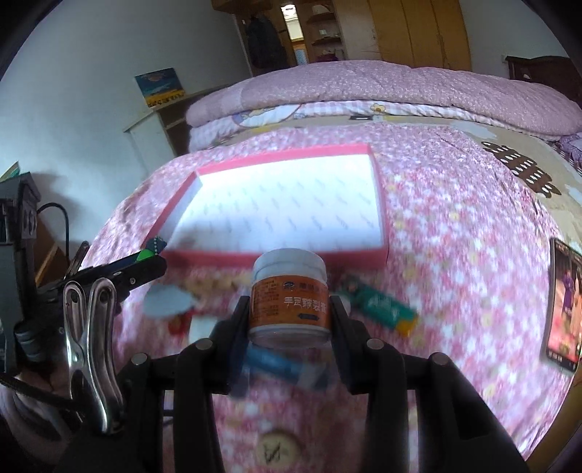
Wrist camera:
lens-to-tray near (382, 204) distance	20 centimetres
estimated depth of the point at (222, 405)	14 centimetres
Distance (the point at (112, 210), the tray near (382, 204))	163 centimetres
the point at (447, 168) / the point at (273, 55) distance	322 centimetres
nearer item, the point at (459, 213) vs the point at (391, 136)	The point at (459, 213)
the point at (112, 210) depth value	115 centimetres
